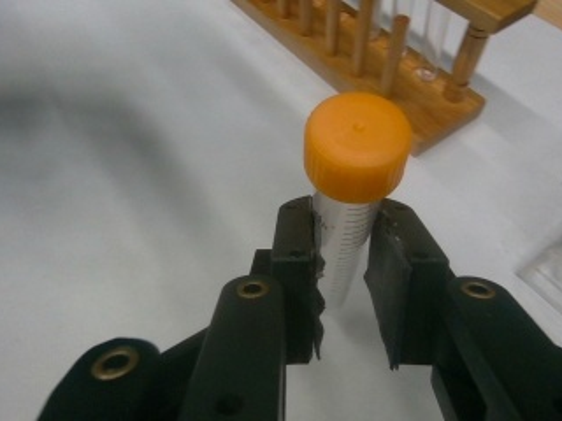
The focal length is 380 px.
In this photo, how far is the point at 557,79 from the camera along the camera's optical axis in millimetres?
286

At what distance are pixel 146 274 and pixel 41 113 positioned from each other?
161 millimetres

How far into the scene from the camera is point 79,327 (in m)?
0.197

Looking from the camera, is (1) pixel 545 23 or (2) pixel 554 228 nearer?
(2) pixel 554 228

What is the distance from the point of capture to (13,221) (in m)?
0.233

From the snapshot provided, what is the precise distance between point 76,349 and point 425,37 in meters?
0.274

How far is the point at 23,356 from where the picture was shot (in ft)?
0.622

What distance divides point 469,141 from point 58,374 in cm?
27.4

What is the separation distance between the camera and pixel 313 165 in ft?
0.237

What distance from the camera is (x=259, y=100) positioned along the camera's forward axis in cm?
28.3

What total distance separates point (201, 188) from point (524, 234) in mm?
196

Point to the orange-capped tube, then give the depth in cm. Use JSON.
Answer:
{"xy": [353, 188], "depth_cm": 7.1}

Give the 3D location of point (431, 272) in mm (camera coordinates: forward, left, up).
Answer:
(72, -29, -12)

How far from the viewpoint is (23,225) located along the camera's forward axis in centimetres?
23.1

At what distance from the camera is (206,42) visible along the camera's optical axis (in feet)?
1.063

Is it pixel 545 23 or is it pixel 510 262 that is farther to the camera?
pixel 545 23

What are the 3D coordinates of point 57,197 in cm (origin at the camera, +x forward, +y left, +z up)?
(24.2, 13.6, 0.8)

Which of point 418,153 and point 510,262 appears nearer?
point 510,262
